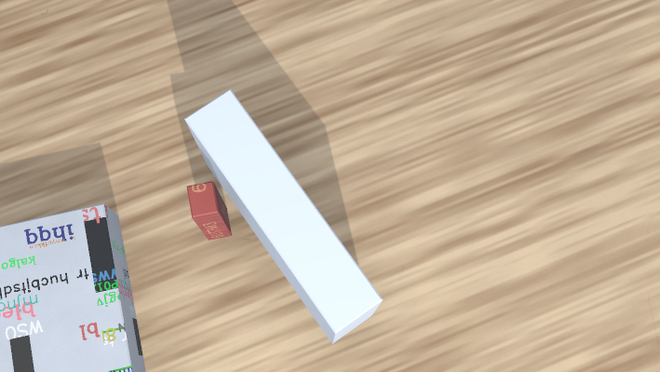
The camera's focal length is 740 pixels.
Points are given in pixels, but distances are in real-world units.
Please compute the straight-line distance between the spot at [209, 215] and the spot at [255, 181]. ~3.7 cm
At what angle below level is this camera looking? ~74 degrees
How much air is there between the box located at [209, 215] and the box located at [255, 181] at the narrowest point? ~0.5 cm
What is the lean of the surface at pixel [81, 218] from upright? ~90 degrees
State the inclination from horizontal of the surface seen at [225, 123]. ~0 degrees
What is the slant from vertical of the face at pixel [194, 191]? ~88 degrees
